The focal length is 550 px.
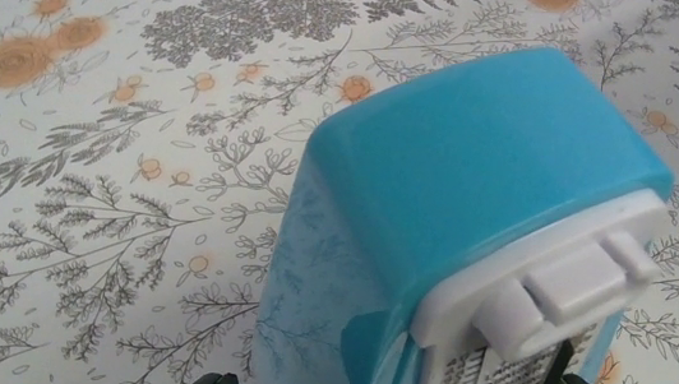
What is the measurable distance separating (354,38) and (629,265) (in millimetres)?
325

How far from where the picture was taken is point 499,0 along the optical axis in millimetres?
391

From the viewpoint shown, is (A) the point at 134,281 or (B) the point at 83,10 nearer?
(A) the point at 134,281

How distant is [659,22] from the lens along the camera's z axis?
376mm

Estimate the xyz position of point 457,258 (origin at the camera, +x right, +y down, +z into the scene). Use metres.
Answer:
(0.014, 0.008, 0.063)

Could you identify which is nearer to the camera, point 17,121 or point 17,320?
point 17,320

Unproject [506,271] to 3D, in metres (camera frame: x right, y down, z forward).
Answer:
(0.019, 0.009, 0.063)

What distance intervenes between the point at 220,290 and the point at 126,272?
4.7 cm

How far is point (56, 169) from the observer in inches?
12.26

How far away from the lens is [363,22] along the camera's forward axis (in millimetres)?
379

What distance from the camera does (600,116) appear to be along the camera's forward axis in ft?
0.233

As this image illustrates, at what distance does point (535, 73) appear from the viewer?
7.5 cm

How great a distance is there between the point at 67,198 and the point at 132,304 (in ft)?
0.248

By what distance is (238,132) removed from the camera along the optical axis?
32.4cm

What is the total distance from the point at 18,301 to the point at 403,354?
0.254 m

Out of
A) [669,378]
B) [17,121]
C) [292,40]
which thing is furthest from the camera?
[292,40]

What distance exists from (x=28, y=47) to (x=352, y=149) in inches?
14.48

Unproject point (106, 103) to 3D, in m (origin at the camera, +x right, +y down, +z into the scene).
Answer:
(-0.137, -0.052, 0.338)

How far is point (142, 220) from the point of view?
0.292m

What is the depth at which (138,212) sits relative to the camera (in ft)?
0.966

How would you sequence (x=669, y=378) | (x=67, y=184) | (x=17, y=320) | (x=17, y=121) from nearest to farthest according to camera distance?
(x=669, y=378)
(x=17, y=320)
(x=67, y=184)
(x=17, y=121)

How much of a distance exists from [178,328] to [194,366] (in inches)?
0.80

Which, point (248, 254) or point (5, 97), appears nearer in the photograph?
point (248, 254)
